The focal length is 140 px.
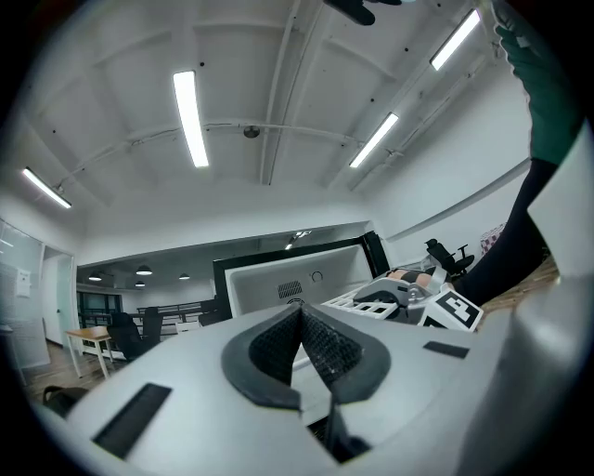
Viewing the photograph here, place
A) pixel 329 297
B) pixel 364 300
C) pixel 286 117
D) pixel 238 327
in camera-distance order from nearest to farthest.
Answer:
pixel 238 327 → pixel 364 300 → pixel 329 297 → pixel 286 117

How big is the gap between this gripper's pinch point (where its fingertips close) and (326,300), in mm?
464

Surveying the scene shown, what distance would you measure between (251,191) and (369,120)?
9.403 ft

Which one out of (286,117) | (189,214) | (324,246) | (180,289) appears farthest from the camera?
(180,289)

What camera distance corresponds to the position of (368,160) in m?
2.94

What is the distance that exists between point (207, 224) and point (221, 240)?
17.42 inches

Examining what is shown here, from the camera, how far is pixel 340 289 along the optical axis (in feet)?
1.63

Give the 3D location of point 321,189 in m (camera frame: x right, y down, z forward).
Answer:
(0.631, -1.327, 3.663)

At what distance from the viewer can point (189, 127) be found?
1015mm

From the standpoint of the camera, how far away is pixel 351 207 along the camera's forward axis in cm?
387.7

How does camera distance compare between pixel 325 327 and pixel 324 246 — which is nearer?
pixel 325 327

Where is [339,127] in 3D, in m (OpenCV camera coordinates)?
(0.765, -2.065, 2.170)

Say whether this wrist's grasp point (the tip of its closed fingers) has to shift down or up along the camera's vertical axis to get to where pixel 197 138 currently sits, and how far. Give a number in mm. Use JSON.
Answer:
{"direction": "up", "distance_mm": 1167}

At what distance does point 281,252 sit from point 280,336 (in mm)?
236

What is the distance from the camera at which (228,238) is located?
8.543 ft

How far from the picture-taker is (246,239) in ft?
9.10

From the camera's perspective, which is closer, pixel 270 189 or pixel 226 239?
pixel 226 239

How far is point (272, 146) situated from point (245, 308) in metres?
2.64

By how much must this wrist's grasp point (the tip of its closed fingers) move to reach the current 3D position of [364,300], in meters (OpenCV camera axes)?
(0.113, 0.062, 0.120)

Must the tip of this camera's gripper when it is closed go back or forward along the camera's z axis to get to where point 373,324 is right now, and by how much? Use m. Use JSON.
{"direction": "back", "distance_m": 0.042}

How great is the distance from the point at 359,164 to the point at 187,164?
3341 millimetres

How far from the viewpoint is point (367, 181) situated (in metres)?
3.57

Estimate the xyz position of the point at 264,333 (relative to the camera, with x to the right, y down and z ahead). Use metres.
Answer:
(-0.019, 0.052, 0.066)

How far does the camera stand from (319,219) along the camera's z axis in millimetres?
3430

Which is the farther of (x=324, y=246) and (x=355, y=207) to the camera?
(x=355, y=207)

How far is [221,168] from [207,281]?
9.167ft

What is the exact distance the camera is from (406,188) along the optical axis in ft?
8.91
